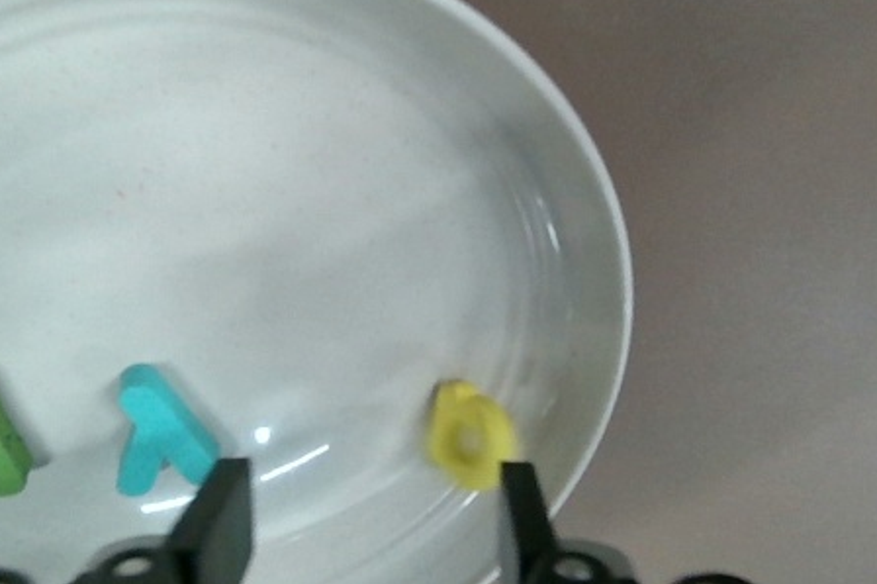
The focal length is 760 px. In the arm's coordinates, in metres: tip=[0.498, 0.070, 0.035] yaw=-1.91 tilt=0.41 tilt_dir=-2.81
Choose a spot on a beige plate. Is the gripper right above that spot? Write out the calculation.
Beige plate: pixel (190, 85)
Where the gripper would land: (350, 405)
Gap right in the image ≈ -0.028 m
Gap up in the image ≈ 0.086 m
Image right, in the arm's axes = (cos(yaw), sin(yaw)) = (cos(-1.91), sin(-1.91)) = (-0.333, -0.943)
Image up, in the arm's axes = (-sin(yaw), cos(yaw)) = (0.943, -0.333)
Move = gap right * image right + gap up * image up = -0.028 * (-0.333, -0.943) + 0.086 * (0.943, -0.333) = (0.090, -0.002) m
New position = tip + move = (0.498, 0.070) + (0.090, -0.002) = (0.588, 0.068) m
Distance to move = sqrt(0.090^2 + (-0.002)^2) = 0.090 m
Lined up (within 0.02 m)? 0.090 >= 0.02, so no
